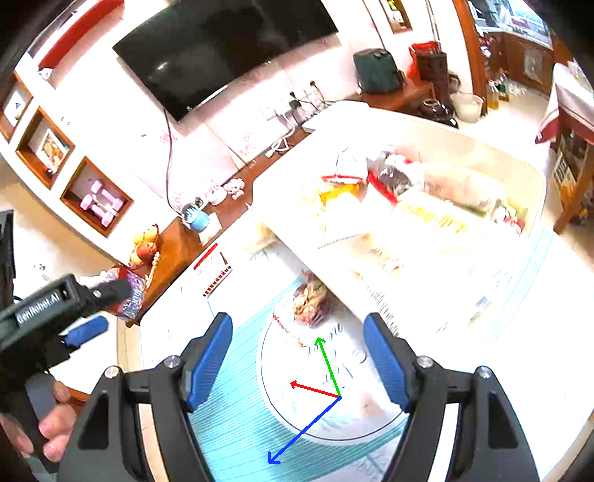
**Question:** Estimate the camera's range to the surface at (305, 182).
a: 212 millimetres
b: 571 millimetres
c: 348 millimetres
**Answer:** c: 348 millimetres

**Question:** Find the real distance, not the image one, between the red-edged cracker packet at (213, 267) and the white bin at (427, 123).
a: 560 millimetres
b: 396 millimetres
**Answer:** b: 396 millimetres

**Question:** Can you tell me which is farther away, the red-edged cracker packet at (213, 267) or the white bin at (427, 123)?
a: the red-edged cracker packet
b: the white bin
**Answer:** a: the red-edged cracker packet

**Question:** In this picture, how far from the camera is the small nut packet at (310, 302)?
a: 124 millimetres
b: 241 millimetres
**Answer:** b: 241 millimetres

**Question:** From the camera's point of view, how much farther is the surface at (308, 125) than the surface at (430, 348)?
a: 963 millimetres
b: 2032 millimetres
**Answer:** a: 963 millimetres

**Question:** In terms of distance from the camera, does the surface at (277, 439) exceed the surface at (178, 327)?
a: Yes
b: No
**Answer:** b: No

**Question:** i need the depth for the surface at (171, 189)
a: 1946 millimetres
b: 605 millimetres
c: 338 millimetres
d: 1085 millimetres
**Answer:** d: 1085 millimetres

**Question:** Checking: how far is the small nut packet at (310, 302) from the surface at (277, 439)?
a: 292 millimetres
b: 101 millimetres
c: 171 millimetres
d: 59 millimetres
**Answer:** c: 171 millimetres

